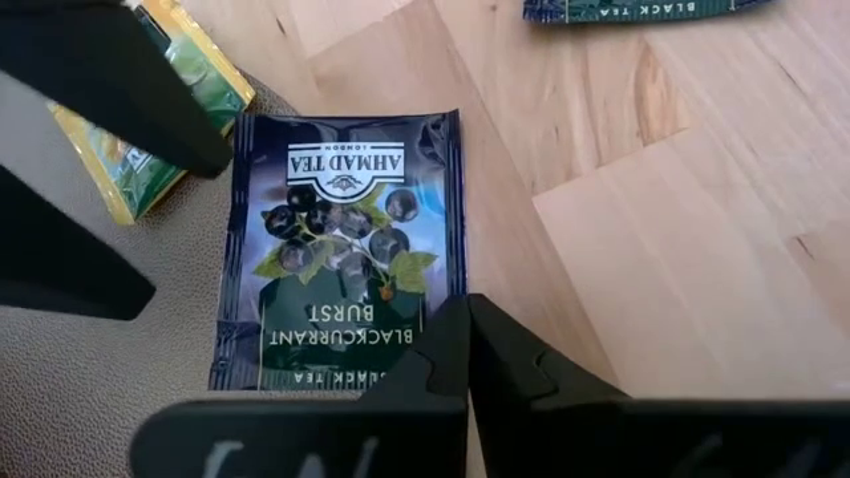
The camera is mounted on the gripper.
1. If I'm looking into the lens and want the yellow-green packet at (134, 177) moved next to the dark navy tea packet at (343, 256), do I move it to my left or right?
(A) left
(B) right
A
2. Would moving the gripper leftward in the image take it from the dark navy tea packet at (343, 256) toward the yellow-green packet at (134, 177)?
(A) no
(B) yes
B
